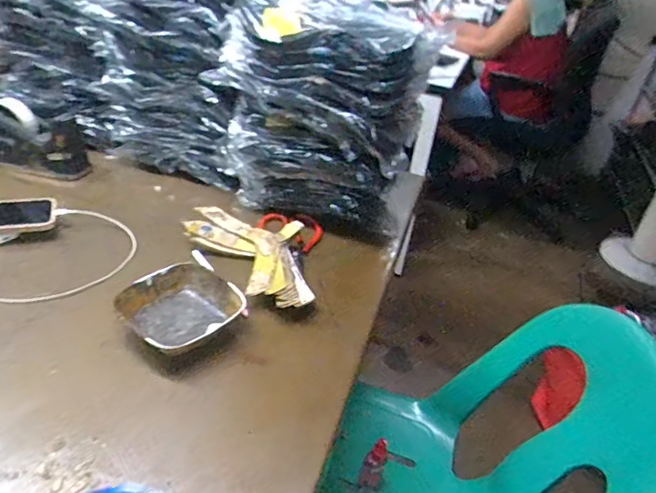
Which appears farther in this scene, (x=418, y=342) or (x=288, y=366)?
(x=418, y=342)

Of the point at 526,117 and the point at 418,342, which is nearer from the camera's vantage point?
the point at 418,342

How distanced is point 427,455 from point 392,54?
0.650 meters

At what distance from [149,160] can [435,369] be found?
111.0 cm

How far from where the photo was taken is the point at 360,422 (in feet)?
2.844

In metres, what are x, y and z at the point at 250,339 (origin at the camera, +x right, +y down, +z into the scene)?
(-0.098, 0.117, 0.610)

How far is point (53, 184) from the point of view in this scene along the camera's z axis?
0.864 m

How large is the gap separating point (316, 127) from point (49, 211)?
43.1cm

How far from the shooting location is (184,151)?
0.911m

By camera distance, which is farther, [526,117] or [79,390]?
[526,117]

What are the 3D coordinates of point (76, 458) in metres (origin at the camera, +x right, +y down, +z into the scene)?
(-0.235, 0.198, 0.451)

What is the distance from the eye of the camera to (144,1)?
0.752 meters

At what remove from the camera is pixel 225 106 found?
81.3 cm

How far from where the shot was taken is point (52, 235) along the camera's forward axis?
2.411ft

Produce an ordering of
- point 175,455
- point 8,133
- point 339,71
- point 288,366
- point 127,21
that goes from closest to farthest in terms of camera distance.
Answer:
point 175,455 → point 288,366 → point 339,71 → point 127,21 → point 8,133

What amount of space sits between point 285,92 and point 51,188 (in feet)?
1.554

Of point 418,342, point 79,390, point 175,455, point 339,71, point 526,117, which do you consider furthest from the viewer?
point 526,117

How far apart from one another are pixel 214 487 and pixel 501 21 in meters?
2.634

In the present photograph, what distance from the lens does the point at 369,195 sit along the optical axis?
2.694ft

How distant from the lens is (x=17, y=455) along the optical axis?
44.9 cm

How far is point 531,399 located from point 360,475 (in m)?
0.311

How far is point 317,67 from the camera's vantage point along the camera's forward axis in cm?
68.7

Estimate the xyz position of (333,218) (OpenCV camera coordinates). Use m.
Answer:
(0.010, -0.049, 0.845)
